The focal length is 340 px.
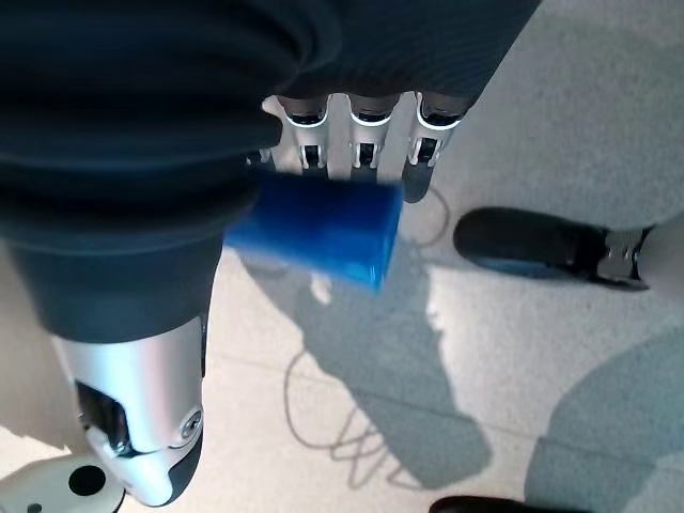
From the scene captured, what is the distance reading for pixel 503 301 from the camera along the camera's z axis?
38.5cm

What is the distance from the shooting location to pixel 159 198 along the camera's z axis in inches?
1.95

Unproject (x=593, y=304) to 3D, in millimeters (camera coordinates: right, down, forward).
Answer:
(295, 35, 372)

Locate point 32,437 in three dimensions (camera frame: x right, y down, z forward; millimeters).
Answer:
(-379, 214, 436)

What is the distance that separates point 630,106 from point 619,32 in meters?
0.08

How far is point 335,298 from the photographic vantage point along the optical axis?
0.40 metres

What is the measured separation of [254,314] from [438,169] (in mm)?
272

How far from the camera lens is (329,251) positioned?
0.405 ft

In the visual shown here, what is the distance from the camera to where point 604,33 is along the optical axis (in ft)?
1.14

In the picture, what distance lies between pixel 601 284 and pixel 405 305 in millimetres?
191

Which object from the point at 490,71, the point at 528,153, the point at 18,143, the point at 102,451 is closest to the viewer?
the point at 18,143

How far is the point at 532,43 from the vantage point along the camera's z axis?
0.36 meters

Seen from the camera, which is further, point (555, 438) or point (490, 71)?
point (555, 438)

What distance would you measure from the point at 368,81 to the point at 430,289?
1.098ft

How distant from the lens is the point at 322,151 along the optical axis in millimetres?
199

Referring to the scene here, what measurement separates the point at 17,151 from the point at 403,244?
37.7cm

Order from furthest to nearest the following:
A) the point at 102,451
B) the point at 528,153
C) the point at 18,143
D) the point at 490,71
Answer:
the point at 528,153
the point at 490,71
the point at 102,451
the point at 18,143

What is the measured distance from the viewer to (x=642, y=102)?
13.72 inches

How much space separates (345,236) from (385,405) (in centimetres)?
33.7

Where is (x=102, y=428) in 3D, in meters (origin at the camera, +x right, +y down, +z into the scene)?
(-0.044, 0.031, 0.067)

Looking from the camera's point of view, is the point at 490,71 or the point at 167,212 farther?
the point at 490,71

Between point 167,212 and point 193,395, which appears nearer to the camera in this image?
point 167,212

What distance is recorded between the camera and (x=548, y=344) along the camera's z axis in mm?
381
